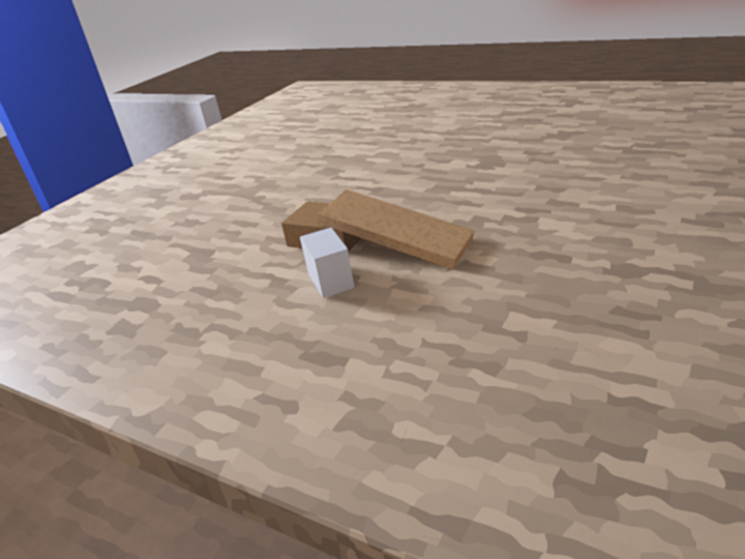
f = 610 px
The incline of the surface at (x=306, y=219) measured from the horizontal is 1 degree.
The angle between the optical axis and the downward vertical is 58 degrees.
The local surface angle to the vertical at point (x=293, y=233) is 0 degrees.
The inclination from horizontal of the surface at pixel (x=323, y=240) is 0 degrees.
